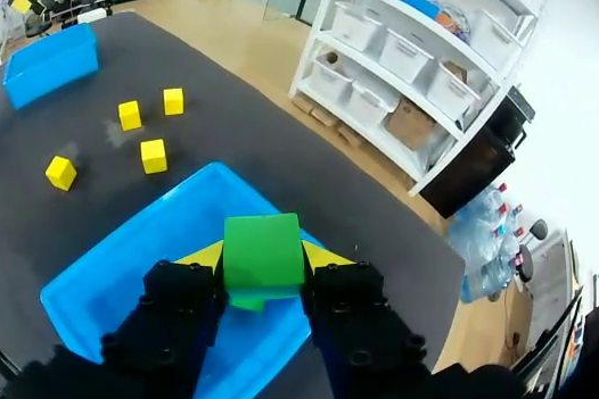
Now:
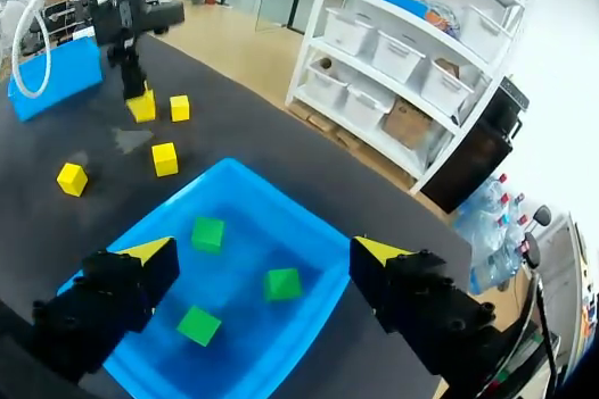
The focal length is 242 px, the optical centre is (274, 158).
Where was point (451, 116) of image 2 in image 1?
[455, 121]
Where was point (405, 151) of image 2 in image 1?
[407, 152]
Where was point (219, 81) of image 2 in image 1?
[217, 73]
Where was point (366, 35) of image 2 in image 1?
[374, 32]
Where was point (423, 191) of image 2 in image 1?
[421, 193]
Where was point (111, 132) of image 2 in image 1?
[102, 124]
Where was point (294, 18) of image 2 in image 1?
[303, 9]
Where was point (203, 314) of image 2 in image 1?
hidden
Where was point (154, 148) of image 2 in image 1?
[143, 144]
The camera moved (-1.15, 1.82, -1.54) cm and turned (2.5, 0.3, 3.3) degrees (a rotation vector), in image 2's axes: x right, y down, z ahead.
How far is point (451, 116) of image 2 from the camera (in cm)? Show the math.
In image 1: (455, 121)
Lens distortion: too large to triangulate
Depth by eye: about 108.5 cm
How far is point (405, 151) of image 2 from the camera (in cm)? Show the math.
In image 1: (407, 152)
Lens distortion: too large to triangulate
Depth by eye: about 143.9 cm
